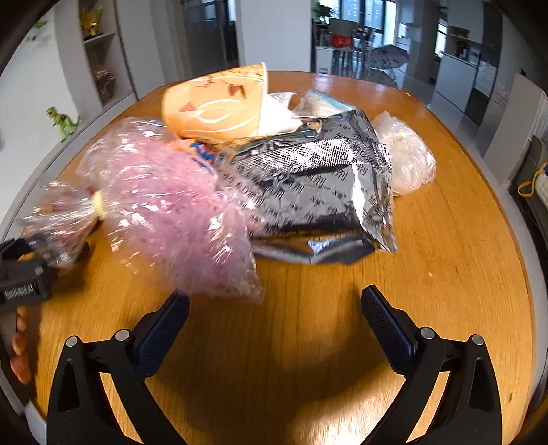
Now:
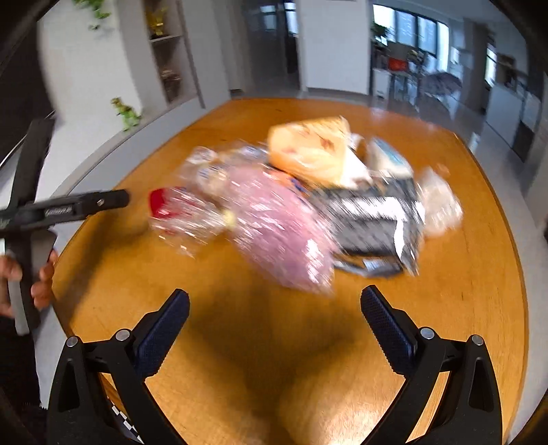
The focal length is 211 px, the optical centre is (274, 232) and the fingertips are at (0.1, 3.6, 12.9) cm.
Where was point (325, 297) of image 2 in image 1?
[250, 302]
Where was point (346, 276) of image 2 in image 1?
[283, 268]
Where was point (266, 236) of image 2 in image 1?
[146, 219]
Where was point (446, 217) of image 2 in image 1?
[419, 166]
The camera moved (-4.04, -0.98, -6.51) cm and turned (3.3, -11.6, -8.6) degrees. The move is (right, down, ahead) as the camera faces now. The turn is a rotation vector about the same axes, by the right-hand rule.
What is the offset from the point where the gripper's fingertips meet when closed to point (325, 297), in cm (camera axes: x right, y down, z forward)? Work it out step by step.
In image 1: (250, 302)
Lens distortion: too large to triangulate
Estimated depth ≈ 18.0 cm
Right of the camera ≈ 4.6 cm
Down from the camera ≈ 5.9 cm
Offset = (right, down, depth) - fingertips = (4.6, 5.9, 18.0) - (0.1, 3.6, 12.9) = (4.5, 2.3, 5.1) cm
Between the fingers? no
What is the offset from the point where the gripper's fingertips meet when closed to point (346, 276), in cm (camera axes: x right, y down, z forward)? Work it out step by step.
In image 1: (283, 268)
Lens distortion: too large to triangulate
Estimated depth ≈ 19.2 cm
Right of the camera ≈ 6.9 cm
Down from the camera ≈ 4.2 cm
Offset = (right, down, depth) - fingertips = (6.9, 4.2, 19.2) - (0.1, 3.6, 12.9) = (6.8, 0.6, 6.3) cm
Between the fingers? no
